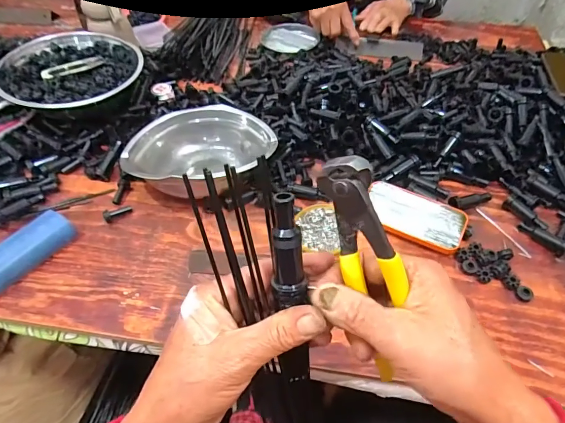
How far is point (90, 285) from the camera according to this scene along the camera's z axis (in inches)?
20.04

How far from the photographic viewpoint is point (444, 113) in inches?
26.40

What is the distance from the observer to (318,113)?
64.8 cm

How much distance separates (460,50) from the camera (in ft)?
2.798

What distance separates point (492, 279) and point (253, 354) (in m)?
0.376

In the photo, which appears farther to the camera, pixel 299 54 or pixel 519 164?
pixel 299 54

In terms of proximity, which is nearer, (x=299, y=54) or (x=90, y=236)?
(x=90, y=236)

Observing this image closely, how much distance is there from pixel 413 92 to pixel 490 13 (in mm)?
1379

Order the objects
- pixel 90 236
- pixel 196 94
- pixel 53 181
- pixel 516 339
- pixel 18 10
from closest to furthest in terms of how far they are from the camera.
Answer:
1. pixel 516 339
2. pixel 90 236
3. pixel 53 181
4. pixel 196 94
5. pixel 18 10

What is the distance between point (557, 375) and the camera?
399 millimetres

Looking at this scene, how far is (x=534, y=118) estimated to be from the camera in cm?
62.8

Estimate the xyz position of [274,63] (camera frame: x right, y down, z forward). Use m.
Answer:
(-0.014, -0.315, 0.822)

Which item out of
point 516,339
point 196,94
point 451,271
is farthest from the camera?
point 196,94

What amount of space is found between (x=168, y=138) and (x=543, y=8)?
1.621 m

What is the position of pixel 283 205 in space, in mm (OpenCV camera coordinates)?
(1, -3, 226)

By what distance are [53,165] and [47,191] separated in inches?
1.96

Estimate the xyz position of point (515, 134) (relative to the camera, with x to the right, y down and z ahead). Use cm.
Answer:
(39.0, -12.8, 61.6)

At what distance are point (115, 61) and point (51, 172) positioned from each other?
24.7 centimetres

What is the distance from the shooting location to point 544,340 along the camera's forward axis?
0.426m

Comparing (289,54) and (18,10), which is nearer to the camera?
(289,54)

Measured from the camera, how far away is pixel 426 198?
54.9cm

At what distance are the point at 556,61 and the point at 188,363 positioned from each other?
1.589 metres

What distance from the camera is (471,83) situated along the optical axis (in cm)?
73.7
